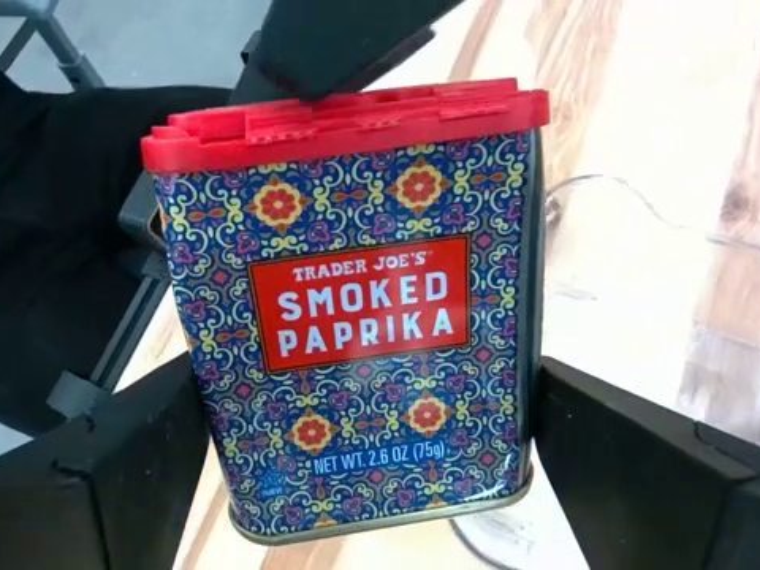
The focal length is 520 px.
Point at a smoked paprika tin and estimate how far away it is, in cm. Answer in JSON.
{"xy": [350, 205], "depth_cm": 7.9}
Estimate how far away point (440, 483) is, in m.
0.10
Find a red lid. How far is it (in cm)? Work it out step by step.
Pixel: (235, 136)
Endpoints: (143, 147), (546, 101)
Apparent size = √((546 − 143)² + (147 − 101)²) = 406 px
Real size ≈ 6.1 cm
Distance from the camera = focal length × real size / apparent size = 520 × 6.1 / 406 = 7.8 cm
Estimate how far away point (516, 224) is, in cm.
8.3
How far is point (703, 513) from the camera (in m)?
0.06
